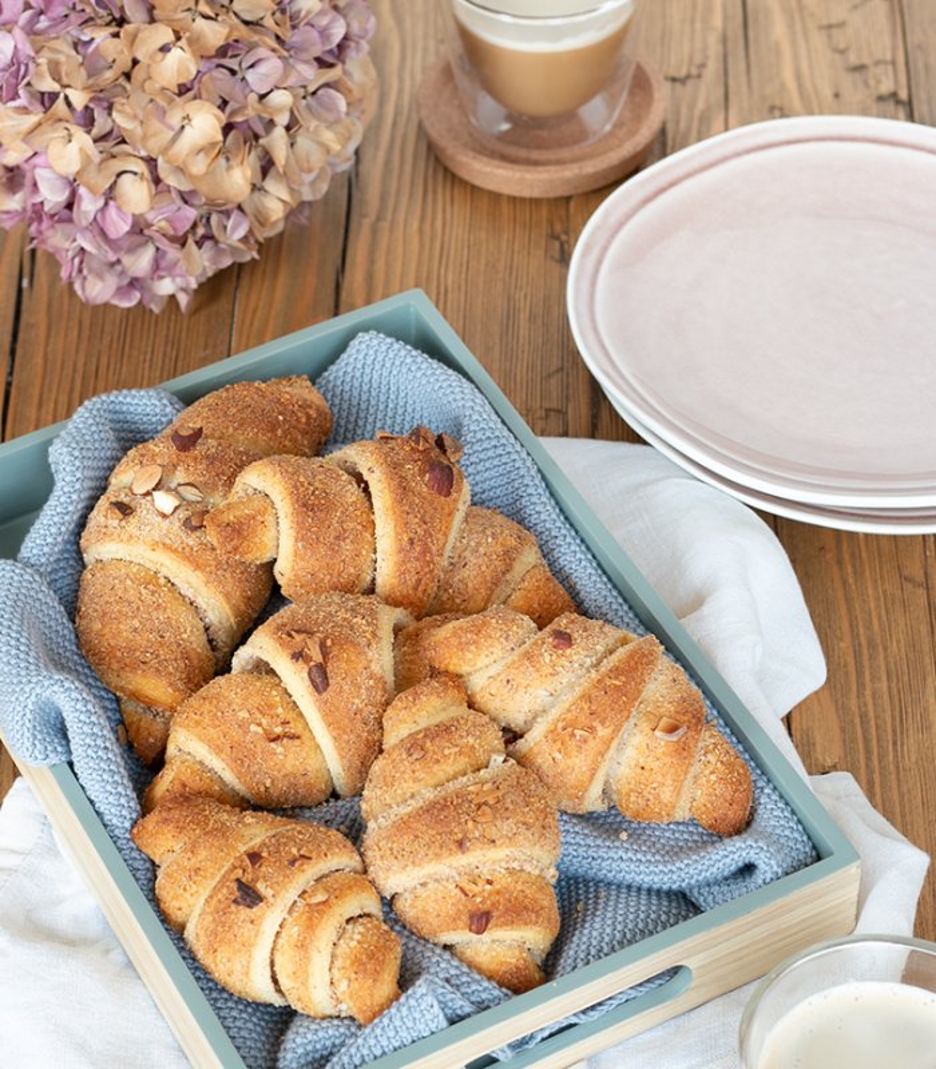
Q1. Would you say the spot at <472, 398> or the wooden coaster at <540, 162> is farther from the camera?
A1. The wooden coaster at <540, 162>, it's more distant.

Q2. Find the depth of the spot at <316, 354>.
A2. 99.1 cm from the camera.

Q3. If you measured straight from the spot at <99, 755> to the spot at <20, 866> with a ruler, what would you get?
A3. About 8.0 cm apart.

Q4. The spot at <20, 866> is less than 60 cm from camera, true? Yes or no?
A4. no

